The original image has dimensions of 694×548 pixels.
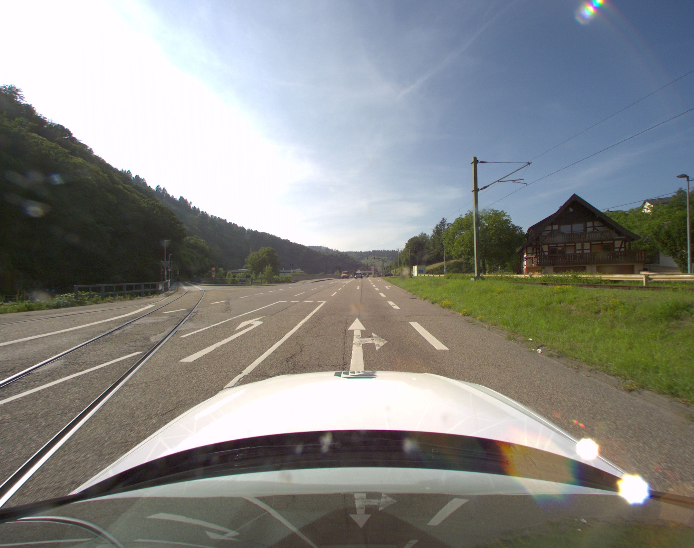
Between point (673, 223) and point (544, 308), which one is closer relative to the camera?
point (544, 308)

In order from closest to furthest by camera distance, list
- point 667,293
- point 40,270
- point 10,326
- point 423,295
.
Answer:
point 667,293, point 10,326, point 423,295, point 40,270

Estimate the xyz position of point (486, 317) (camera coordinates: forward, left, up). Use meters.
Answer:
(7.69, -3.97, -1.31)

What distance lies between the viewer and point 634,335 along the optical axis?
15.3 ft

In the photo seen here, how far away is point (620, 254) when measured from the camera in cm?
2593

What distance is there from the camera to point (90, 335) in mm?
5991

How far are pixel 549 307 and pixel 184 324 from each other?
10.1m

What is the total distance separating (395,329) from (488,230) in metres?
43.5

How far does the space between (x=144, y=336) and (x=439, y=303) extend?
34.7 ft

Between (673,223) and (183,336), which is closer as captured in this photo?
(183,336)

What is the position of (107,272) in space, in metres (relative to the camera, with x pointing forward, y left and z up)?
(69.85, 65.79, 0.04)

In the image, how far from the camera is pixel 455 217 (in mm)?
49032

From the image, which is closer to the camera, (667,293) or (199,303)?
(667,293)

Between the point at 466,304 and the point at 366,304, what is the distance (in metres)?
4.28

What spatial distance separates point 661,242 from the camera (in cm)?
2252

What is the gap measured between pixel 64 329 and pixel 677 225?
1470 inches

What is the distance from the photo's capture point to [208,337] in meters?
5.79

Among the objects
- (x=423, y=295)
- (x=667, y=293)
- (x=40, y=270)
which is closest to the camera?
(x=667, y=293)

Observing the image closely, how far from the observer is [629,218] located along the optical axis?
162 ft

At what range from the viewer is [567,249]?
3123 centimetres

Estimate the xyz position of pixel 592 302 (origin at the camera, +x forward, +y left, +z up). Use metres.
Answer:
(6.62, -6.14, -0.76)

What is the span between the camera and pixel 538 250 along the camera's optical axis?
34199 mm

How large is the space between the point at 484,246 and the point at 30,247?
3921 inches
